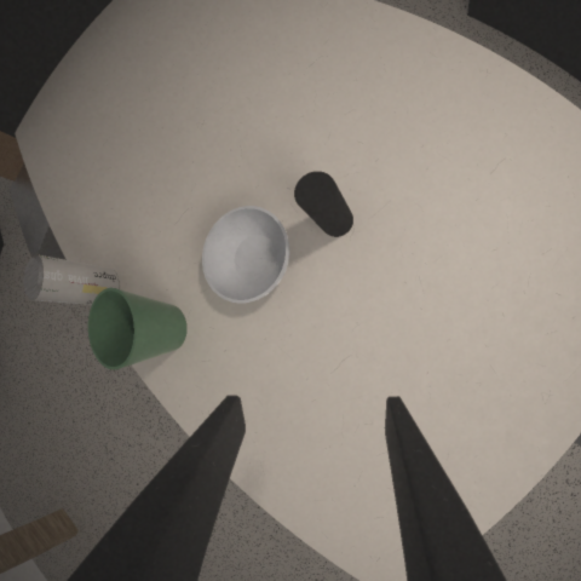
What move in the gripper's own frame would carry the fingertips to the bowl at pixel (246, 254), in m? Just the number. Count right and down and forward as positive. -0.093, -0.014, +0.255
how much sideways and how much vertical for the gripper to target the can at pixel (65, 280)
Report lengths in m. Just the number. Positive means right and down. -0.311, -0.002
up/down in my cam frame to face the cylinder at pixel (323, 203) up
